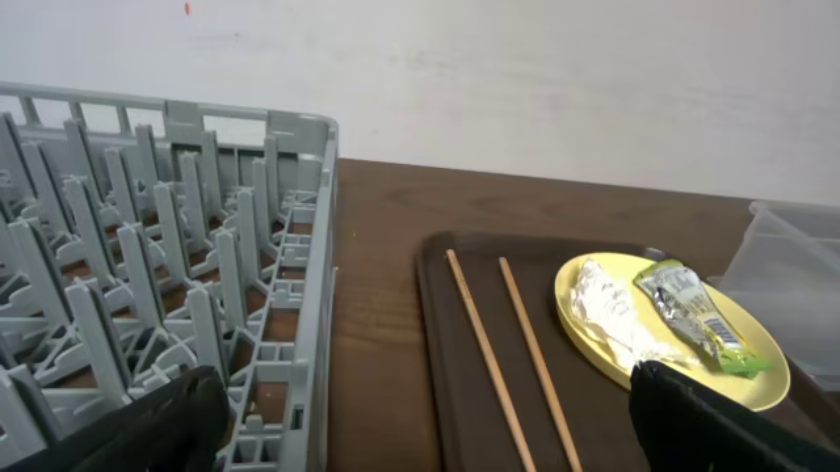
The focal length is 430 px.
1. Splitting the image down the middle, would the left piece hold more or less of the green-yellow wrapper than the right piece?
Less
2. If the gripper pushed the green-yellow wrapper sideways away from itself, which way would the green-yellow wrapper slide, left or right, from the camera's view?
Right
